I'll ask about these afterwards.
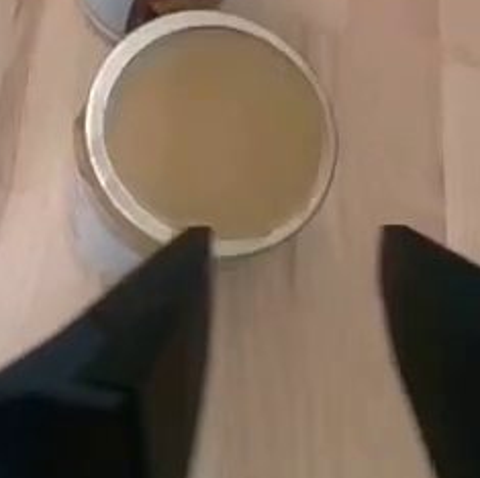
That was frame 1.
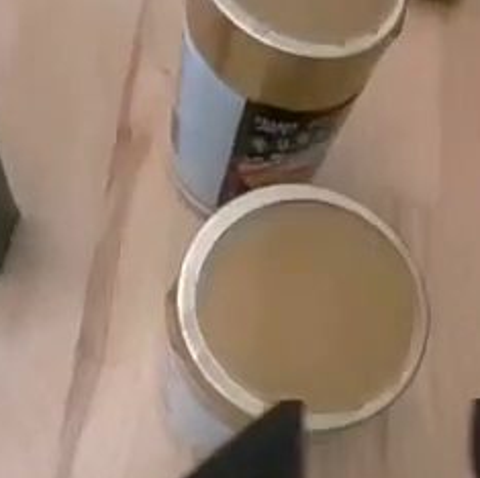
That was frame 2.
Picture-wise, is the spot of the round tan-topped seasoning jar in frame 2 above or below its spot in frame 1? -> Below.
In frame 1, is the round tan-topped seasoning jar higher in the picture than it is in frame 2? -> Yes.
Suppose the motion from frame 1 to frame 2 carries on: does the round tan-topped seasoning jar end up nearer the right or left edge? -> Right.
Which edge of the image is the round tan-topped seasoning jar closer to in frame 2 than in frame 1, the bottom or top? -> Bottom.
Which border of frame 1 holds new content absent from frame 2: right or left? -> Right.
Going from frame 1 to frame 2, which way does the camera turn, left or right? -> Left.
